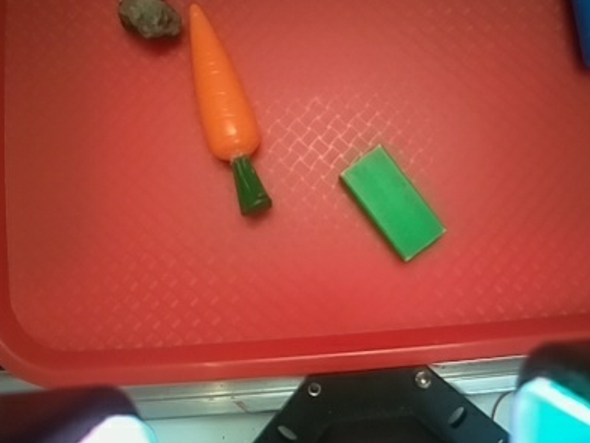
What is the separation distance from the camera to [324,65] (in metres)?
0.30

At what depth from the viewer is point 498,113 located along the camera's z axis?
286mm

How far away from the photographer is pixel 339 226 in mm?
287

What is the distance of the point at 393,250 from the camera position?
0.927 feet

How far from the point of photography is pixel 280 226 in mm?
289

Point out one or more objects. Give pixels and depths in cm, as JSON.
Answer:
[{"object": "green block", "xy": [393, 204], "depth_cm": 27.7}, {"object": "tray", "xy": [321, 353], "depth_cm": 26.5}]

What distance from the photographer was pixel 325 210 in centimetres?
28.8

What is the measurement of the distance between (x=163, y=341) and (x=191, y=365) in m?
0.03

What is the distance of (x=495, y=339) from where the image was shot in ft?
0.85

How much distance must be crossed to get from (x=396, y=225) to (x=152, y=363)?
154 mm

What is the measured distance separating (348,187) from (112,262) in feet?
0.47

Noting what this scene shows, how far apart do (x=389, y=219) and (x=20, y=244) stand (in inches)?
8.51

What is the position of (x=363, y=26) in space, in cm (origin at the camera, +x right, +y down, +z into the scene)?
(4.0, -11.7, 29.7)

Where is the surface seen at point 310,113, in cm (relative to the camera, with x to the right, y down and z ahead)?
(0.9, -6.3, 29.4)

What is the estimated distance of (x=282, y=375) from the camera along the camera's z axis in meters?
0.27
